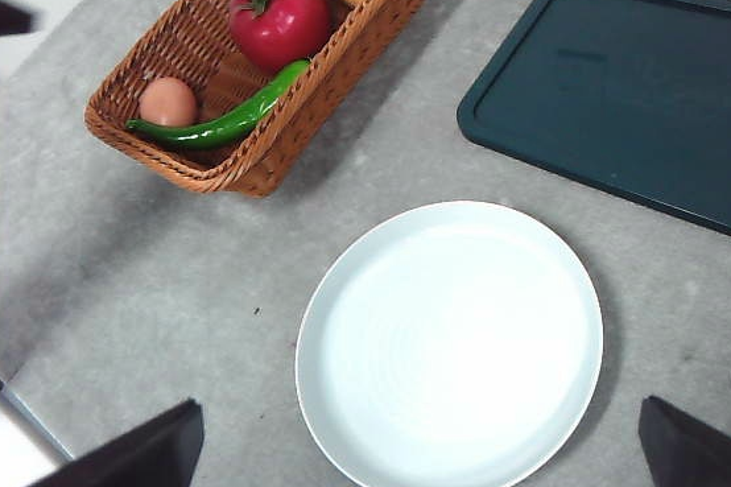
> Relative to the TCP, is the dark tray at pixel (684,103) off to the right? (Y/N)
Y
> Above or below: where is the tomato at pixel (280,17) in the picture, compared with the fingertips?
Above
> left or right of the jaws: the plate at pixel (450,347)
Right
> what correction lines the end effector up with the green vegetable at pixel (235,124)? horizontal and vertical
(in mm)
Left 144 mm and up 13 mm
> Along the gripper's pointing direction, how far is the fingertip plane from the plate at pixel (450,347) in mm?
Approx. 216 mm
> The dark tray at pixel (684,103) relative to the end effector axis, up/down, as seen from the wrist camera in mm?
Up 36 mm
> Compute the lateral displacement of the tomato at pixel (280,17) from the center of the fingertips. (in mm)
Left 108 mm
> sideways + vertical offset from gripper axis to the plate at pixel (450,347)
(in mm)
Right 18 mm and down 100 mm
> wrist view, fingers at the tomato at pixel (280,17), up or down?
Up
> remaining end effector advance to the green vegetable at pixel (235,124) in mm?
Approx. 369 mm
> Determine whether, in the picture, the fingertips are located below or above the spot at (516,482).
Above
